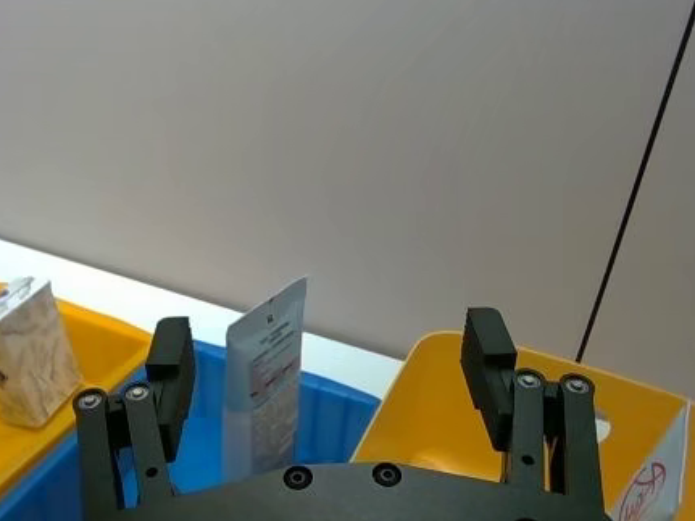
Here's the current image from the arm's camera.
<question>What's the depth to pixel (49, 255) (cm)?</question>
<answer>71.9</answer>
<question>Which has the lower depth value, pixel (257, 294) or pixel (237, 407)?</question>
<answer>pixel (237, 407)</answer>
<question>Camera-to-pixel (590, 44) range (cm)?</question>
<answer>46.9</answer>
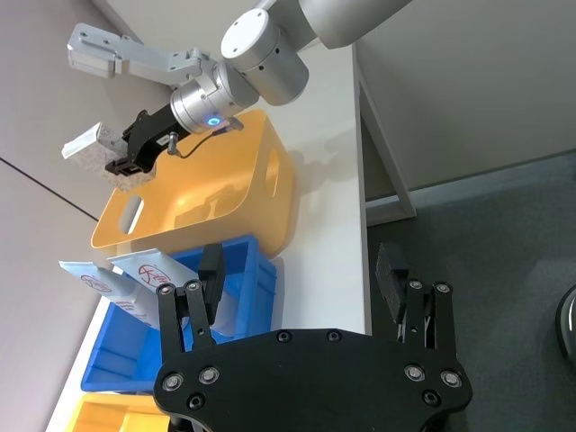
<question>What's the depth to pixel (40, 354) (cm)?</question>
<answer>57.8</answer>
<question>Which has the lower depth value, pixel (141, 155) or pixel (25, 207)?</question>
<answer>pixel (141, 155)</answer>
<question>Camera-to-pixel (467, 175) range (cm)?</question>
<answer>100.7</answer>
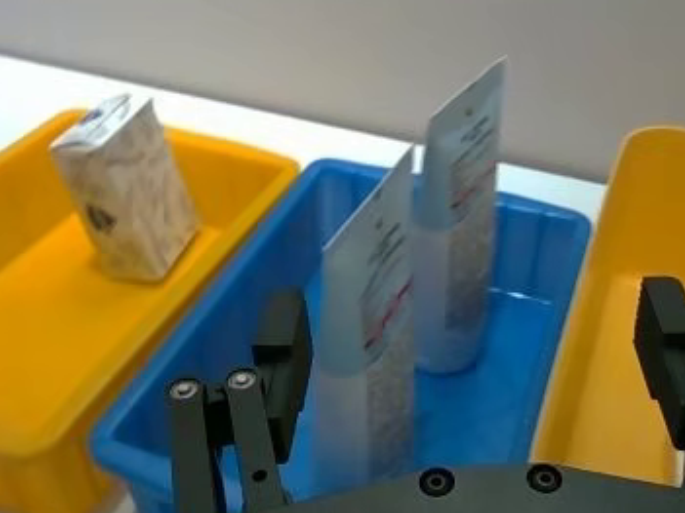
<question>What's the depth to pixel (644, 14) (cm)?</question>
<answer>51.3</answer>
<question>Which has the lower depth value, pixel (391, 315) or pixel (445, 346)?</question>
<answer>pixel (391, 315)</answer>
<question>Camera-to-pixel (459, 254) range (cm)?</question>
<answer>37.2</answer>
